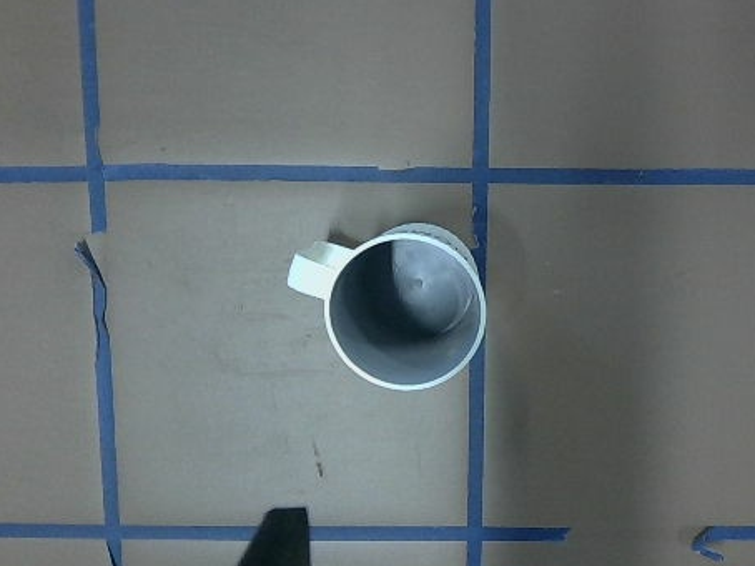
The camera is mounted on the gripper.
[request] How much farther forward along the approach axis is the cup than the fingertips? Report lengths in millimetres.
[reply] About 329 mm
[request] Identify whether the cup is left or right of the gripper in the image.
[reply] Left
